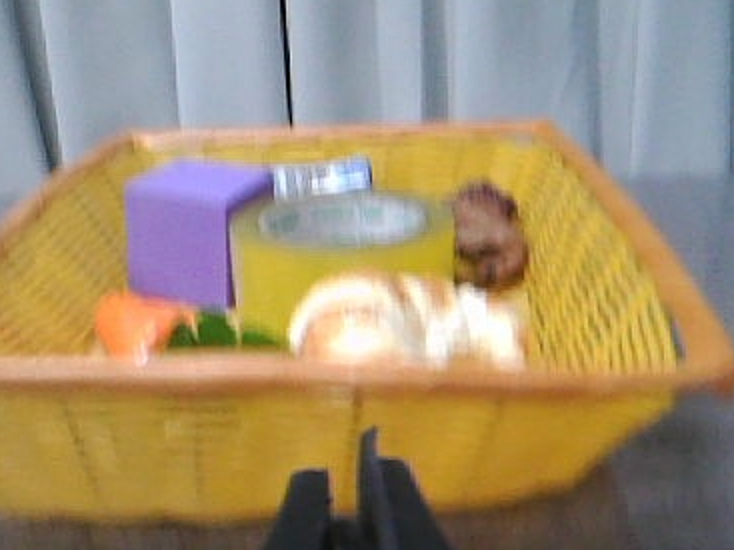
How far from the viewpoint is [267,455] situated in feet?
0.959

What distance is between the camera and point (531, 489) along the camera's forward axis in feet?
1.058

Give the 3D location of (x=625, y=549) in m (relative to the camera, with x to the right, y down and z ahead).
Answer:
(0.082, 0.087, 0.319)

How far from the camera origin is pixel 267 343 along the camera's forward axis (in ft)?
1.110

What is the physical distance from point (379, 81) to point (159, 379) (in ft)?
1.730

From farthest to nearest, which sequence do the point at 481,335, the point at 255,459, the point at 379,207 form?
the point at 379,207, the point at 481,335, the point at 255,459

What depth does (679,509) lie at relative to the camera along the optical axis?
1.115 ft

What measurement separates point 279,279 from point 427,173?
0.206 metres

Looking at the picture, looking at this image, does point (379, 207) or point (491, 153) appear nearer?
point (379, 207)

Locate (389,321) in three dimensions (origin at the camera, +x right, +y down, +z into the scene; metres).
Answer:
(0.008, 0.017, 0.361)

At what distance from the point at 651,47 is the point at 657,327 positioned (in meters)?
0.462

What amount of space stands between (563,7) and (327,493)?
2.259ft

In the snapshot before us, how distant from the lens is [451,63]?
2.467 ft

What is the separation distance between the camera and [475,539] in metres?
0.328

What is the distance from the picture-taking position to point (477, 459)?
300 millimetres

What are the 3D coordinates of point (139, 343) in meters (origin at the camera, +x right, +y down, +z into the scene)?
(-0.087, 0.026, 0.372)

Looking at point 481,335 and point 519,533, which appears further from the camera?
point 481,335

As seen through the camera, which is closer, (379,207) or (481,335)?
(481,335)

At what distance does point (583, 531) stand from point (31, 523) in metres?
0.192

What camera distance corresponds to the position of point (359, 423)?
0.928ft

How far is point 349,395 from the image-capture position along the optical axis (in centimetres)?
27.4

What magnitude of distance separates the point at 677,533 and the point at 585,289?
0.123 meters

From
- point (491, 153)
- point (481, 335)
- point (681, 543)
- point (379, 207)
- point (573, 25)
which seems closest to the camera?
point (681, 543)
